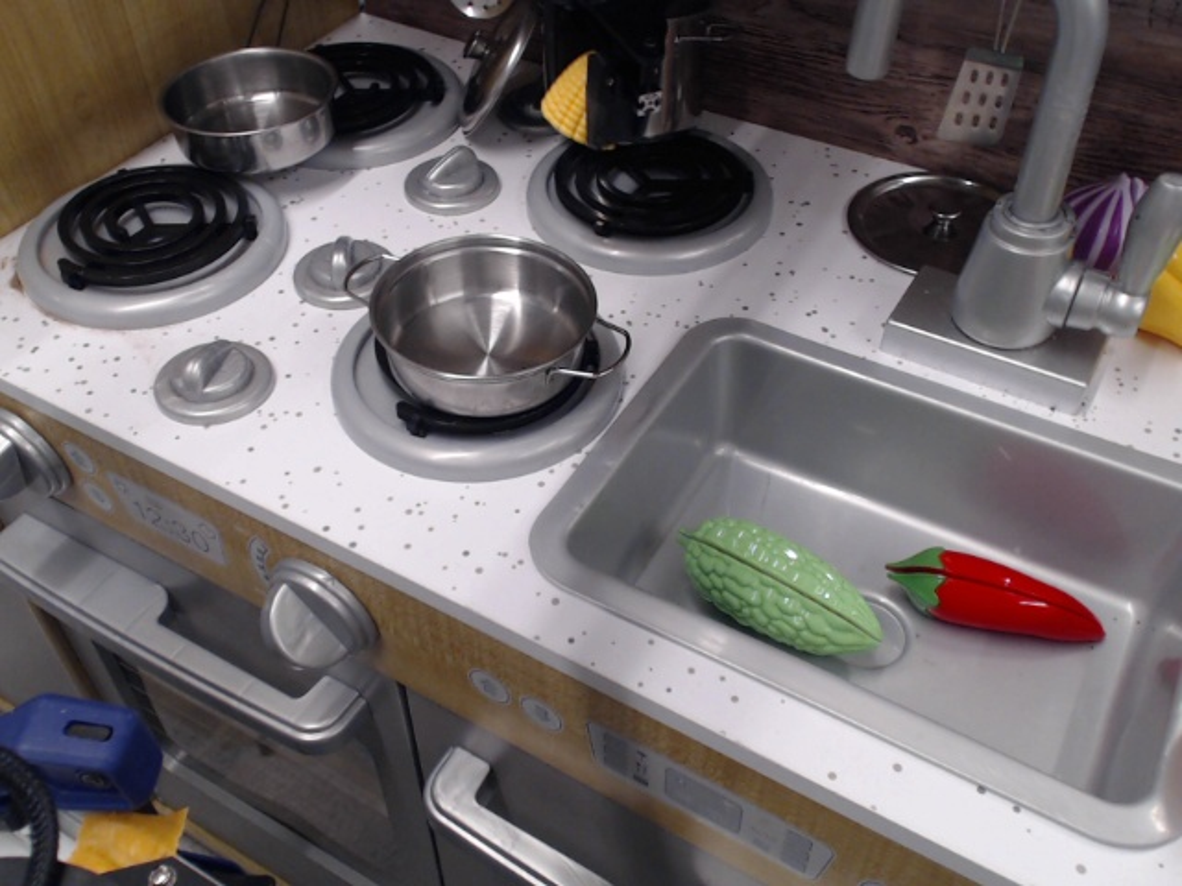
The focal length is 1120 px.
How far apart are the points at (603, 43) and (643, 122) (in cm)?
3.9
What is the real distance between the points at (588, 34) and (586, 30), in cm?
0.2
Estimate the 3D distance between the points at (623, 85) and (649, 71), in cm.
2.1
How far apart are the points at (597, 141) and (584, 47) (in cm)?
5.3
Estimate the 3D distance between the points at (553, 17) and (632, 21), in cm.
5.4
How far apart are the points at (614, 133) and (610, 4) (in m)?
0.060
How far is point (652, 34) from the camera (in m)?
0.452
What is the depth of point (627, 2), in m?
0.461
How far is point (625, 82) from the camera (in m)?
0.466
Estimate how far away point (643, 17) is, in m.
0.458
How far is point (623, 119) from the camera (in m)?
0.498
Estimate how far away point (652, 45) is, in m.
0.449
